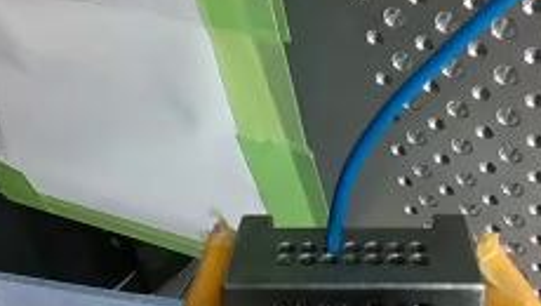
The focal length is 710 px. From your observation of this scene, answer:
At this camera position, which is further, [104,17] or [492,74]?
[104,17]

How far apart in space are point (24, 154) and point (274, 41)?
1.022 feet

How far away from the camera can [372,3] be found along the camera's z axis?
25.4 centimetres

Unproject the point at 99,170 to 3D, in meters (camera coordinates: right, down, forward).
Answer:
(-0.114, 0.012, 0.491)

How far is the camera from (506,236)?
0.31 m

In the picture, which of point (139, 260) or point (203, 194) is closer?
point (203, 194)

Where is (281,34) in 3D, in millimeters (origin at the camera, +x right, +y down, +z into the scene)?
(4, -49, 292)

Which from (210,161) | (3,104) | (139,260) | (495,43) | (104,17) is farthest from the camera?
(139,260)

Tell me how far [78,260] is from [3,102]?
0.47 metres

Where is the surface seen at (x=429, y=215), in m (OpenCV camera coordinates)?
(0.075, 0.029, 0.329)

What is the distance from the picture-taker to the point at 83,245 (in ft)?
3.14

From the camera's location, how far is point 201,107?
0.36 meters

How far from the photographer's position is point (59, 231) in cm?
93.1

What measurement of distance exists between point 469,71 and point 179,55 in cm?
14.6

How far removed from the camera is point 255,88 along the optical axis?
32.6 cm

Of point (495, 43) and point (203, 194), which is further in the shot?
point (203, 194)

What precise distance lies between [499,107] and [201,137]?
0.17m

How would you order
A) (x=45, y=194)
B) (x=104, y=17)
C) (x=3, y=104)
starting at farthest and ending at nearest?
(x=45, y=194)
(x=3, y=104)
(x=104, y=17)

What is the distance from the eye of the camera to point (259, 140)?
13.93 inches

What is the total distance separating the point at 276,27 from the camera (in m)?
0.29

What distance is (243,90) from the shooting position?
1.088 feet

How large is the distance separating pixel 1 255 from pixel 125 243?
18.3cm

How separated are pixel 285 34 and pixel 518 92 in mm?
97
